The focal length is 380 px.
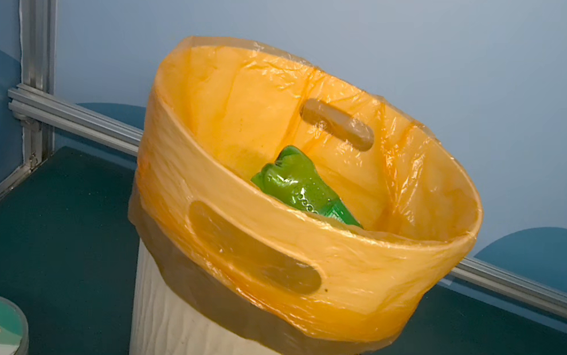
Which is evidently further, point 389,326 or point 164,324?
point 164,324

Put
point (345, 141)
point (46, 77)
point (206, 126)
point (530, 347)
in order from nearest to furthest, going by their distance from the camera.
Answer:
1. point (206, 126)
2. point (345, 141)
3. point (46, 77)
4. point (530, 347)

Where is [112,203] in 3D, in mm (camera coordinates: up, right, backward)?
(-36, -247, -549)

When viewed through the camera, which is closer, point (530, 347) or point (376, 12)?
point (376, 12)

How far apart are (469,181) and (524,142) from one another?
1.104 feet

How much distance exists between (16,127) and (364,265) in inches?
22.10

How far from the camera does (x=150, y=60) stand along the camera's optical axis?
0.551m

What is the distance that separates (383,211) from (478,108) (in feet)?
0.904

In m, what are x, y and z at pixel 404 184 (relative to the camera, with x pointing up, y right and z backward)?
(-0.007, 0.111, -0.358)

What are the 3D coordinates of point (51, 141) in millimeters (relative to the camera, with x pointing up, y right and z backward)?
(52, -360, -594)

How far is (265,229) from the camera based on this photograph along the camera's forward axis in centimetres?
20.2

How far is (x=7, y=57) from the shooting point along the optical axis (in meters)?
0.500

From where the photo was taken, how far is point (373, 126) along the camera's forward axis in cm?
38.2

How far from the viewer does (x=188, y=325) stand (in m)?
0.265

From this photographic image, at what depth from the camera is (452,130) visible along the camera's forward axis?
567mm

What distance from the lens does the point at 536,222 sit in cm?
62.4

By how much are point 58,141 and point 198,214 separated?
49.6 cm

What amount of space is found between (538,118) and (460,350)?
336mm

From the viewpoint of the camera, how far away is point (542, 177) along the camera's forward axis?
0.586m

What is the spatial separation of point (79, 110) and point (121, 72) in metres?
0.078

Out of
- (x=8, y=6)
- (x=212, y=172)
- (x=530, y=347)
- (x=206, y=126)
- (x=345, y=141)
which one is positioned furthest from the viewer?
(x=530, y=347)

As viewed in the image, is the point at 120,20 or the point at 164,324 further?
the point at 120,20

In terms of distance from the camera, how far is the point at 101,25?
53.2 centimetres
